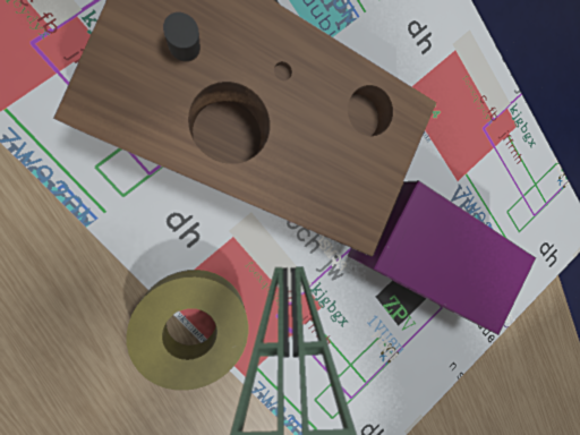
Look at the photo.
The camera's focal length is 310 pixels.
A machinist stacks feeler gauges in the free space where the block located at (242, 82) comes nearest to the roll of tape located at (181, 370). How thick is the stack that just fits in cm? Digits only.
5.1
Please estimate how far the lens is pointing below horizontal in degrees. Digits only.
75
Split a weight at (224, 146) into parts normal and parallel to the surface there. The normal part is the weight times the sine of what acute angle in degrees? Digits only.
90
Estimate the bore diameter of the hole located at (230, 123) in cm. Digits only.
4.2
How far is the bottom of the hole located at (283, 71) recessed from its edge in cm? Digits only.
0.5
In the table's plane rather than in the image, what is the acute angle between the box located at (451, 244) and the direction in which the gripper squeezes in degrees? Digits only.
30
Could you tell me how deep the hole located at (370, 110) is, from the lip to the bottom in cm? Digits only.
1.7
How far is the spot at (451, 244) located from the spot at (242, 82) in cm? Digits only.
16.1
